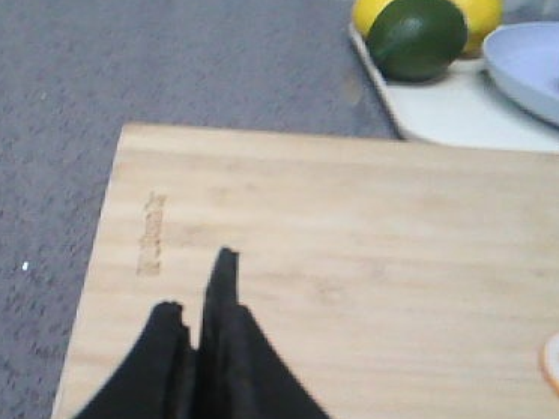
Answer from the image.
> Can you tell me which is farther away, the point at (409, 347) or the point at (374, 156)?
the point at (374, 156)
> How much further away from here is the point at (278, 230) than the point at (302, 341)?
~66 millimeters
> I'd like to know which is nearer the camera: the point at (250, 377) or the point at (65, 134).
the point at (250, 377)
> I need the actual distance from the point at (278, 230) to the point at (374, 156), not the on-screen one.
~106 millimeters
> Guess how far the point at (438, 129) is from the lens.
~526 millimeters
